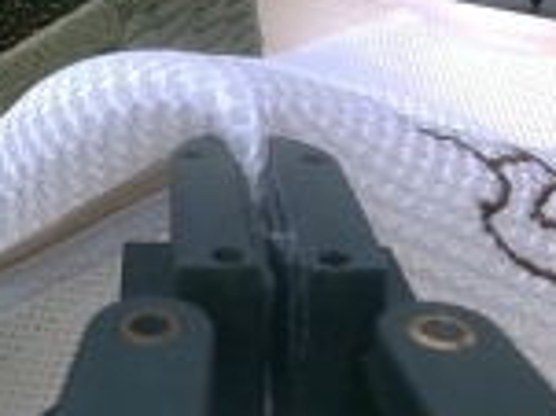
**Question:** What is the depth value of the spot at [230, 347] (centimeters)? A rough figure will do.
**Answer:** 8

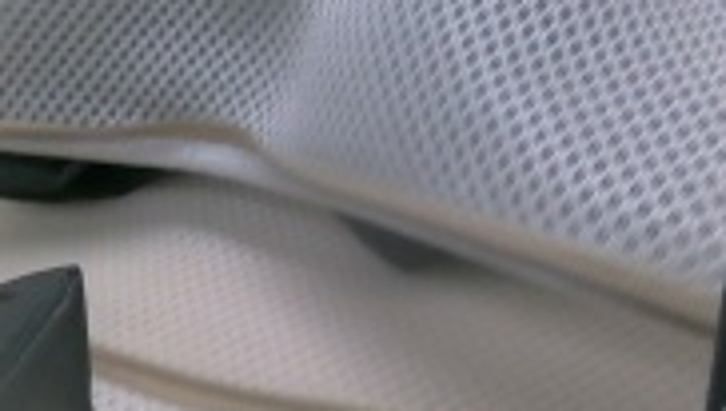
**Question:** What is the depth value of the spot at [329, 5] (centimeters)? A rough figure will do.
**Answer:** 20

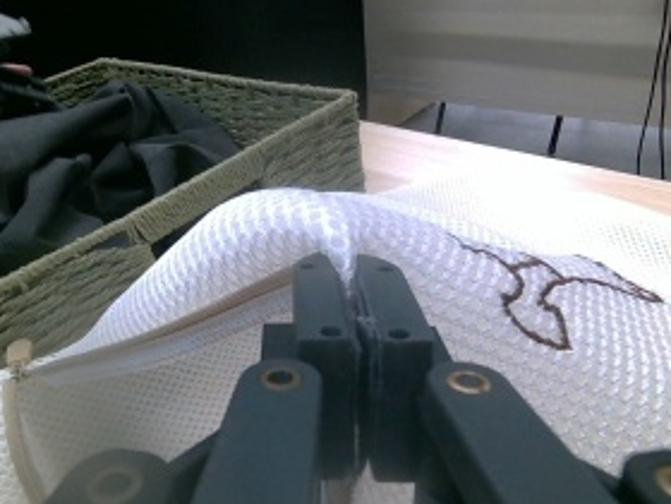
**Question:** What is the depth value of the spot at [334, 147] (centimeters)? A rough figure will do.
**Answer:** 35

